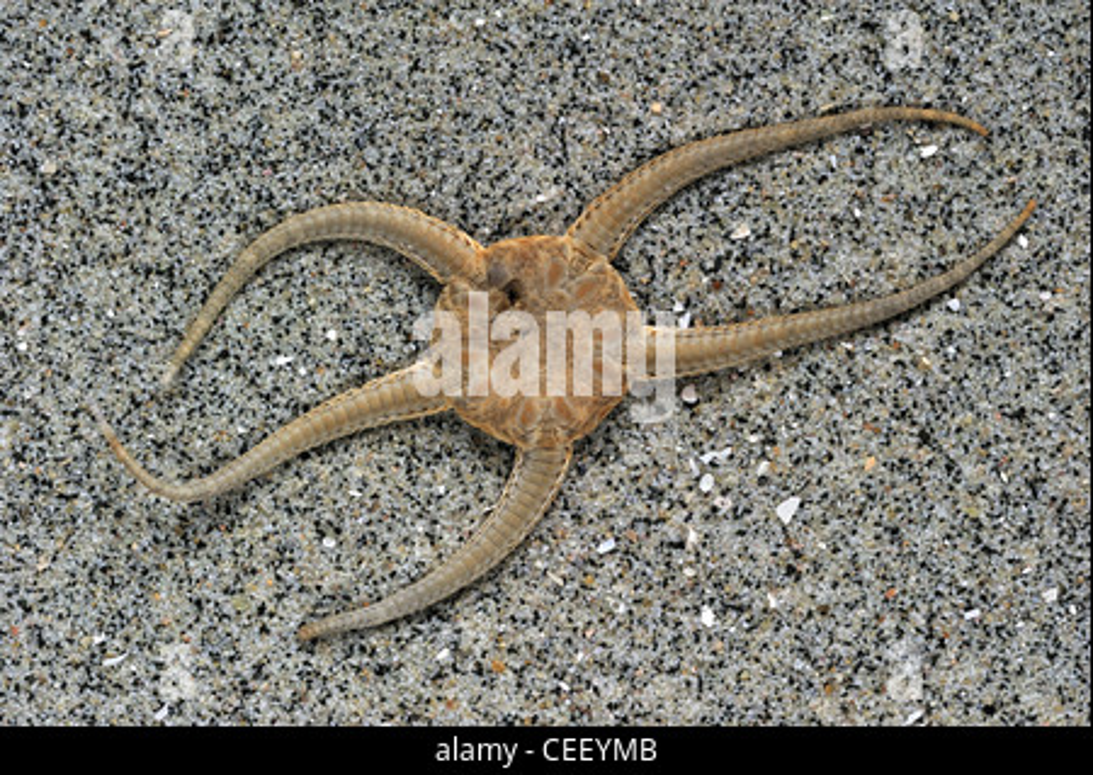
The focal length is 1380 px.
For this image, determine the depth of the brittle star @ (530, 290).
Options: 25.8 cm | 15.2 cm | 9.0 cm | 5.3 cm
15.2 cm
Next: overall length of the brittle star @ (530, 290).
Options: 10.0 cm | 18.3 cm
10.0 cm
